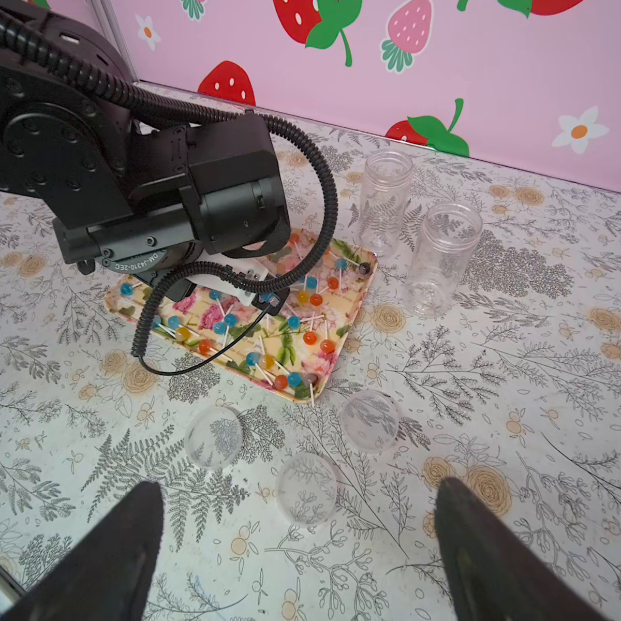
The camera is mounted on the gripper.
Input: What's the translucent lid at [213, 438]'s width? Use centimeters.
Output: The physical width of the translucent lid at [213, 438] comes out to 5.7 cm.
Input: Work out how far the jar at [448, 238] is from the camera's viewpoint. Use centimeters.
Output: From the look of it, the jar at [448, 238] is 34.3 cm from the camera.
